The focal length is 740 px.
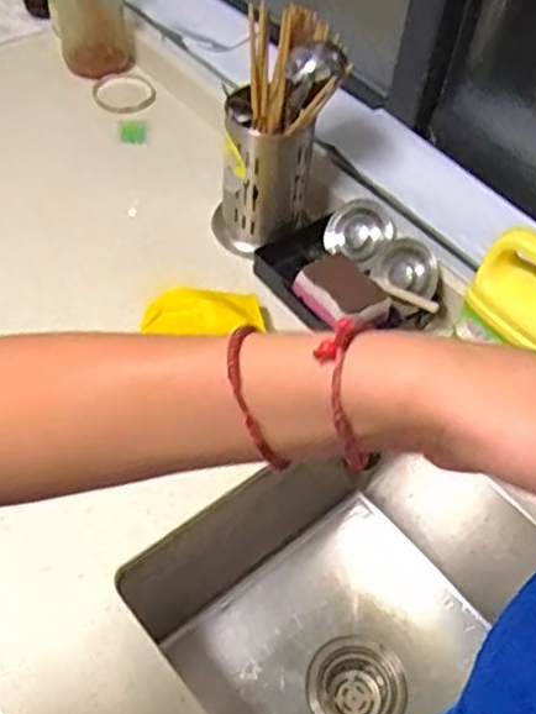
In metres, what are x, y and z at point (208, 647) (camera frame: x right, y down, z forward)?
(-0.065, 0.318, 0.807)

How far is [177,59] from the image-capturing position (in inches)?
43.40

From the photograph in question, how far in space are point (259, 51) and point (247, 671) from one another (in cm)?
68.3

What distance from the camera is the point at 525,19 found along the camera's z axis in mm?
982

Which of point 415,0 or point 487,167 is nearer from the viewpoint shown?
point 415,0

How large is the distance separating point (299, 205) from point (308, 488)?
33.5cm

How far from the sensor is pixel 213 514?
699mm

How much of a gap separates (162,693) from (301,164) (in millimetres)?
554

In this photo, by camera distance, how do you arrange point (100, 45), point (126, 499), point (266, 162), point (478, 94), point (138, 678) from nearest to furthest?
point (138, 678), point (126, 499), point (266, 162), point (478, 94), point (100, 45)

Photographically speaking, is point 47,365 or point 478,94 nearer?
point 47,365

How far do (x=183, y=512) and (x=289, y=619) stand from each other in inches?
9.43

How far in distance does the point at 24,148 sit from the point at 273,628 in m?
0.837

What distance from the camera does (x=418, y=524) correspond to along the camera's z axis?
2.908ft

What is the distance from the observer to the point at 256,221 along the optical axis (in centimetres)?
88.5

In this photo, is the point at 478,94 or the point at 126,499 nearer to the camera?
the point at 126,499

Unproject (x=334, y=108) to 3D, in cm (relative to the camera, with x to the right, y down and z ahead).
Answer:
(8.2, -30.6, 91.3)

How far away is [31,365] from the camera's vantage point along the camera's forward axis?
274 millimetres

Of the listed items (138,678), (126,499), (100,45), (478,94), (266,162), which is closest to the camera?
(138,678)

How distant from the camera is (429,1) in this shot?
83.6 centimetres

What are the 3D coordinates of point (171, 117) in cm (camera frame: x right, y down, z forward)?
(-14.4, -35.7, 111.5)

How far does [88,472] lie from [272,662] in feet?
1.998

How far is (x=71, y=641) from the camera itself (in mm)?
605

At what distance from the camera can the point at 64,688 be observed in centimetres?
58.4
